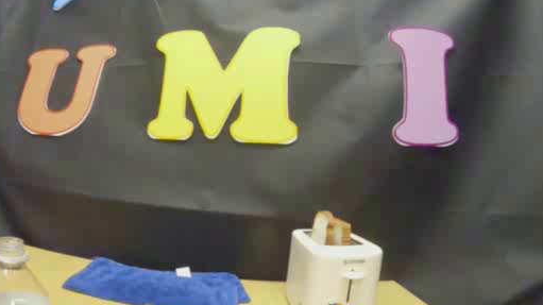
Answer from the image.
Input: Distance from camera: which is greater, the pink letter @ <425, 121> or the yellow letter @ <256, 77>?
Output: the yellow letter
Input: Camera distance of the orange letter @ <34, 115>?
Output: approx. 84 cm
